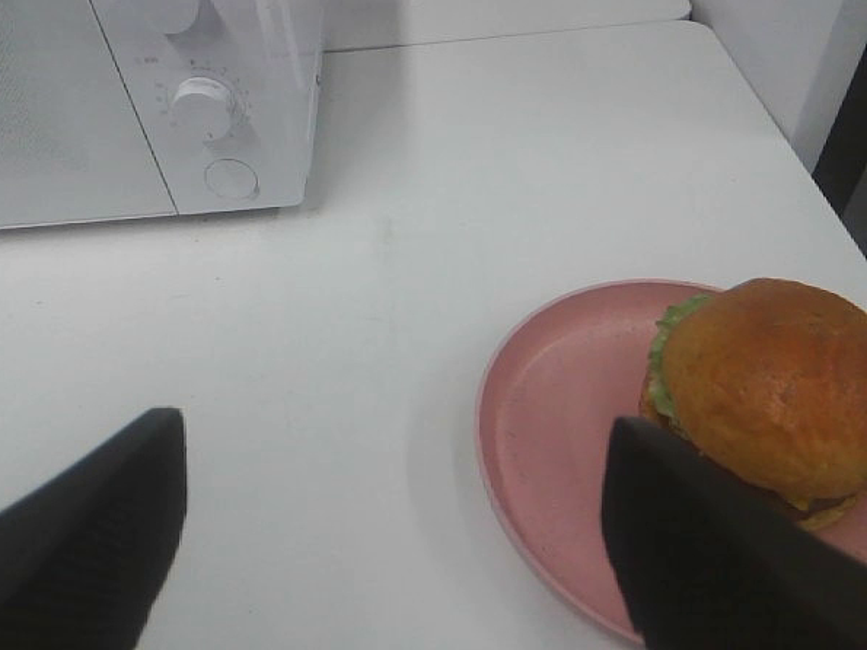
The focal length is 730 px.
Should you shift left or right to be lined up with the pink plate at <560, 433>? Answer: Right
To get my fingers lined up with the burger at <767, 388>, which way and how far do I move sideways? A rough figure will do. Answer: Right by 6 inches
